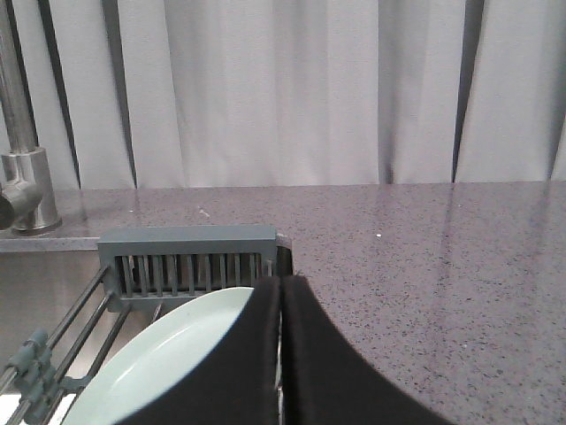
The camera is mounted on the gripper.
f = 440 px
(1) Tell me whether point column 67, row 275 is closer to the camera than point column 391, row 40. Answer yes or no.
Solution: yes
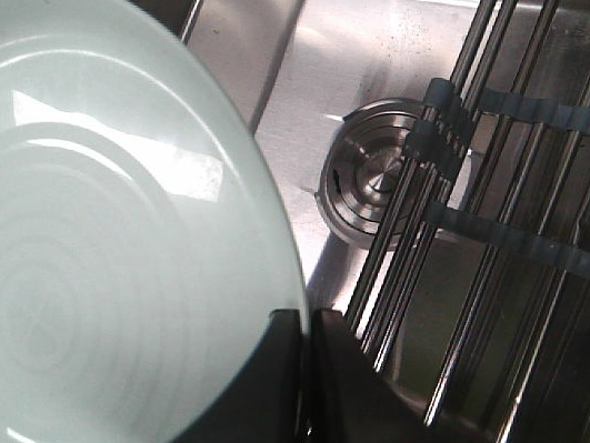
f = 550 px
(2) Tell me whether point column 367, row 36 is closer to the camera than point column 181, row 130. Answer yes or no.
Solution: no
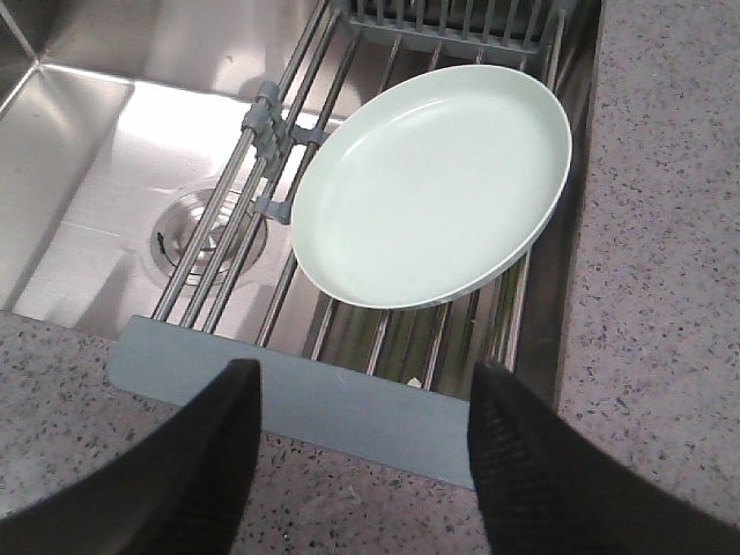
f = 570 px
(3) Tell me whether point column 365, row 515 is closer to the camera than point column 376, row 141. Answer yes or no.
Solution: yes
